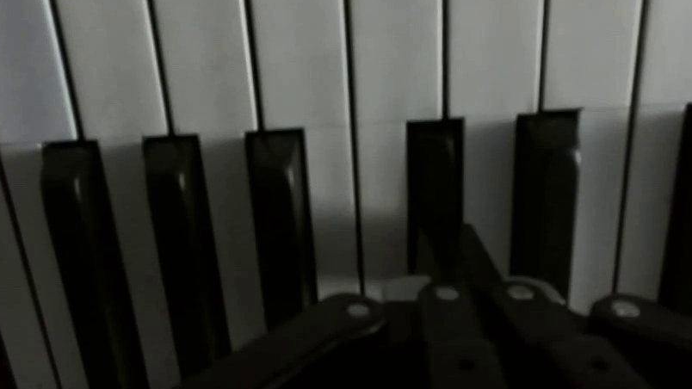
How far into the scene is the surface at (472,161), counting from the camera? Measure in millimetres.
Approximately 166 millimeters.

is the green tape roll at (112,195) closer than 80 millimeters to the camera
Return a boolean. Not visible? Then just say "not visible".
not visible

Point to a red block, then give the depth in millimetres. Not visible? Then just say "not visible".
not visible

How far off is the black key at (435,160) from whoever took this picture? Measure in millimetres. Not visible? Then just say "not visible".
Approximately 161 millimeters.

